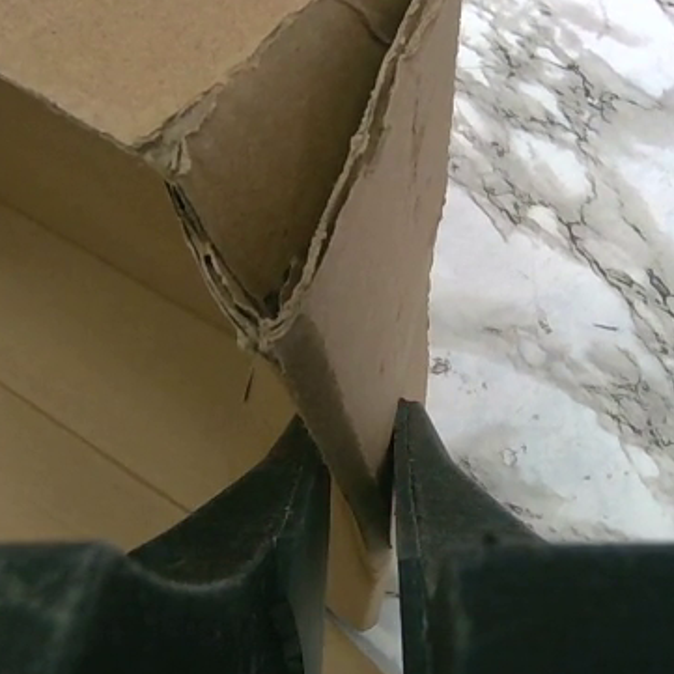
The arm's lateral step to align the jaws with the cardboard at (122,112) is 2cm to the left.
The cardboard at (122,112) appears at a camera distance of 7cm.
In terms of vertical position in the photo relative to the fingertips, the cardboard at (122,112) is further up.
